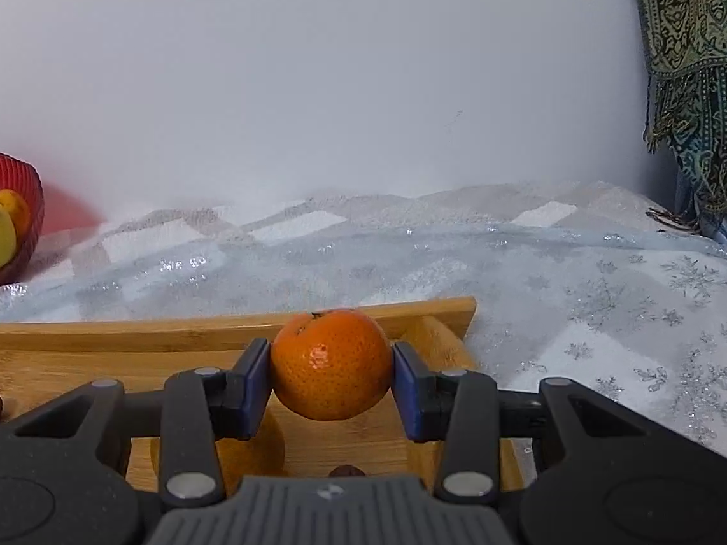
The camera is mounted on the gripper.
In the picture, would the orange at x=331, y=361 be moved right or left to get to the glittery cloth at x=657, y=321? right
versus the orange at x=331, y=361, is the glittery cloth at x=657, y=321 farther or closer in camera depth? farther
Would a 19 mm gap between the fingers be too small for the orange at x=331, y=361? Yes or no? yes
